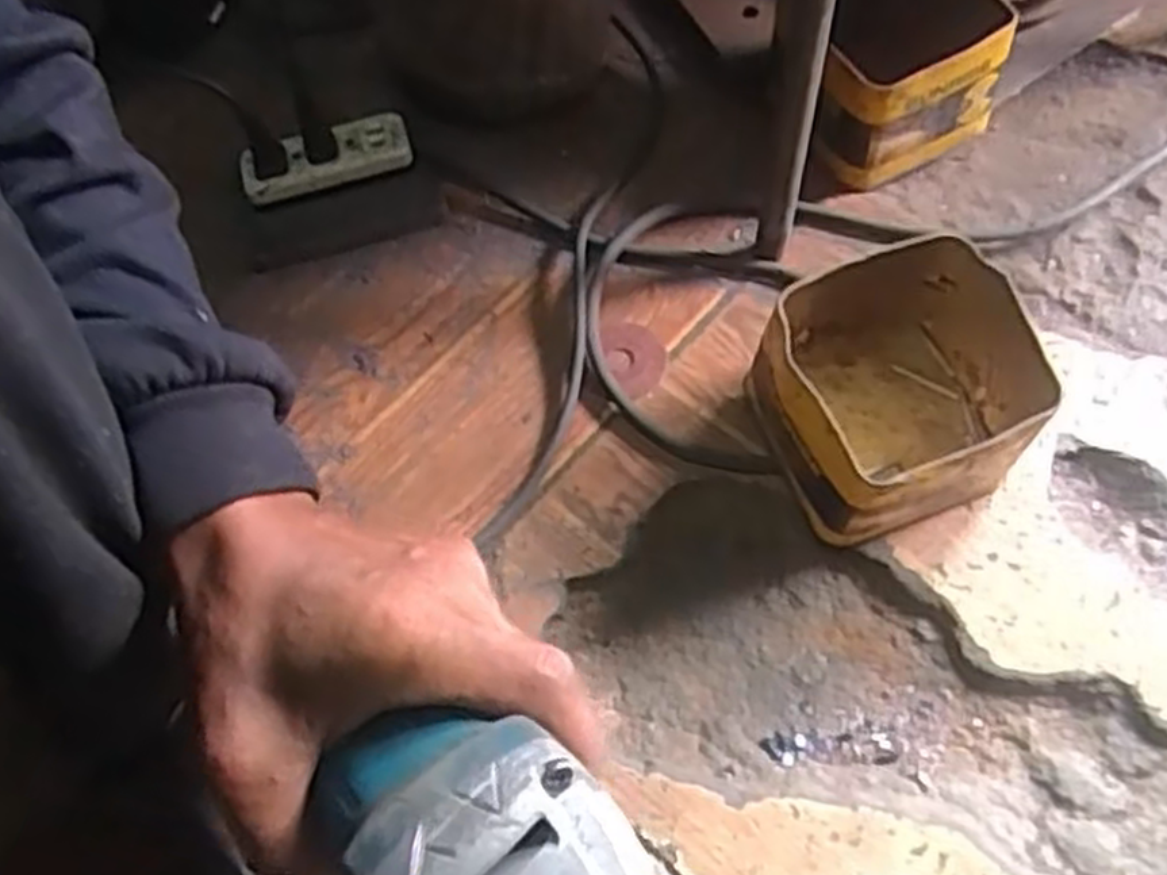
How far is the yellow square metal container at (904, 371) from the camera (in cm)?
55.5
